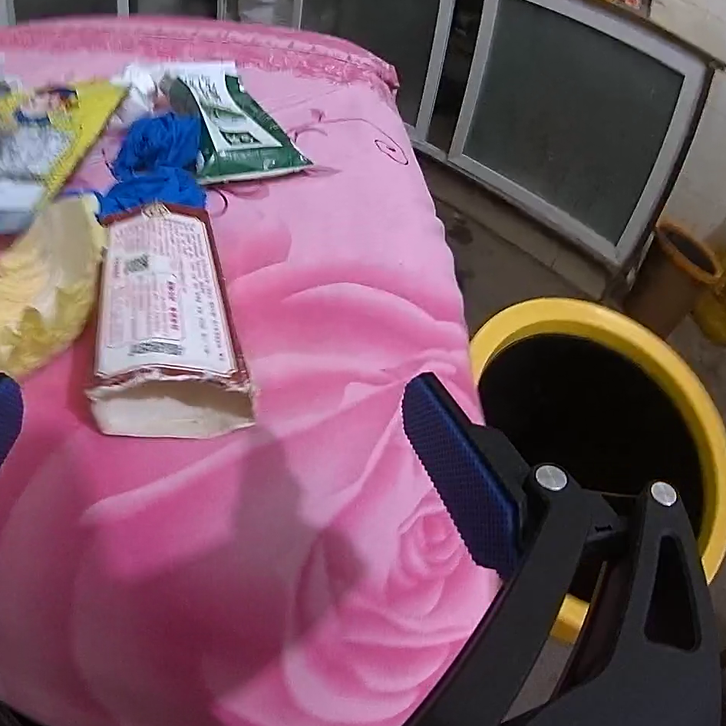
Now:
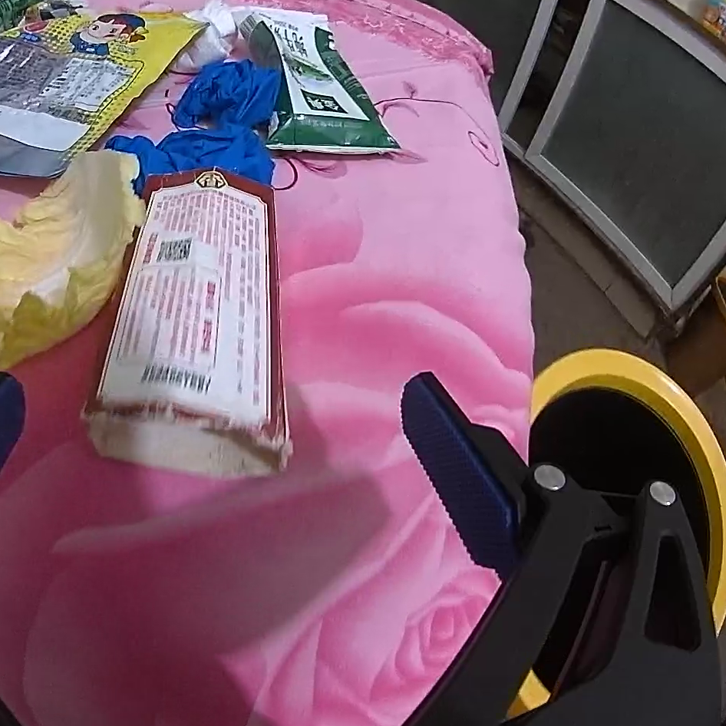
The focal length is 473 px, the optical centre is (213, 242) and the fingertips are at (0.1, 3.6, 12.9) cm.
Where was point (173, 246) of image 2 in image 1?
[135, 262]
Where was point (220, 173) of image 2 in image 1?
[162, 203]
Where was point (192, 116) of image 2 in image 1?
[129, 168]
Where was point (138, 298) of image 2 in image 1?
[114, 302]
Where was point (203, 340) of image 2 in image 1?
[172, 321]
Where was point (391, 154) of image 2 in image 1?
[306, 171]
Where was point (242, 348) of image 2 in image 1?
[203, 324]
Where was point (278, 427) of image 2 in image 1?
[244, 376]
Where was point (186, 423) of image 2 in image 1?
[170, 381]
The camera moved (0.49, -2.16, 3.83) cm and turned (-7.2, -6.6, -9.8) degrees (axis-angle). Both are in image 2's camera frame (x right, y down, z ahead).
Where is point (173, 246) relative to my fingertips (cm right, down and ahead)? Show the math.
Match in image 1: (135, 262)
Lens distortion: small
With the camera's turn undone = (135, 262) rotated by (7.2, 6.6, 9.8) degrees = (193, 194)
Parallax in y = 194 − 246 = -52 px
Pixels from centre = 194 − 242 = -48 px
Depth = (focal length × move down − pixels from centre × move ahead) ÷ parallax = (473 × (-2.16) − (-48) × 3.83) ÷ (-52) = (-1021.68 − (-183.84)) ÷ (-52) = -837.84 ÷ (-52) = 16.1 cm
Right of the camera = (x − centre x) × depth ÷ focal length = (173 − 213) × 16.1 ÷ 473 = -1.4 cm
Down from the camera = (y − centre y) × depth ÷ focal length = (246 − 242) × 16.1 ÷ 473 = 0.1 cm
From the fingertips = (right, down, depth) − fingertips = (-1.4, 0.1, 16.1) − (0.1, 3.6, 12.9) = (-1.5, -3.5, 3.2) cm
Is that point where the fingertips would close? no
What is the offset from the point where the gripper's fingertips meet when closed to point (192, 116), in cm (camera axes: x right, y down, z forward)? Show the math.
Match in image 1: (129, 168)
Lens distortion: too large to triangulate
Depth by eye ≈ 29.1 cm
Right of the camera ≈ -1.3 cm
Down from the camera ≈ -8.0 cm
From the fingertips = (right, down, depth) − fingertips = (-1.3, -8.0, 29.1) − (0.1, 3.6, 12.9) = (-1.4, -11.6, 16.2) cm
Is that point where the fingertips would close? no
